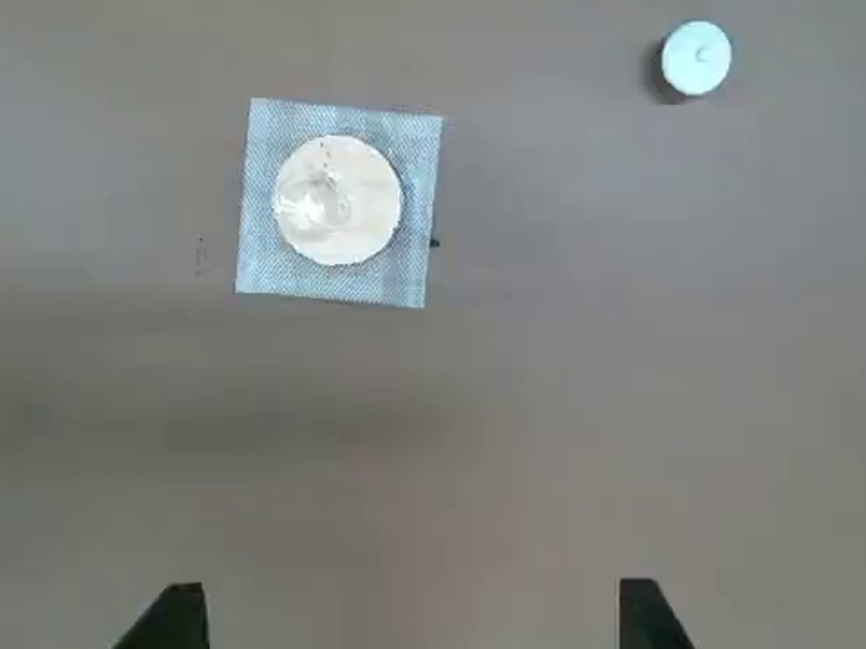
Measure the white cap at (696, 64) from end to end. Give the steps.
Physical span ≈ 5.2 cm
Opposite edges: (696, 22), (696, 94)
Span in the image = 94 - 22 = 72 px
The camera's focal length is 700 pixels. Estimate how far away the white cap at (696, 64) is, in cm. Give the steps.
Distance from the camera = focal length · physical span / span in the image = 700 · 5.2 / 72 = 50.6 cm
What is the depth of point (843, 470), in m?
0.610
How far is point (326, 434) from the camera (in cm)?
61.5
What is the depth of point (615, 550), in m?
0.626
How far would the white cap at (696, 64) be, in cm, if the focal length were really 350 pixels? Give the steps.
Distance from the camera = focal length · physical span / span in the image = 350 · 5.2 / 72 = 25.3 cm
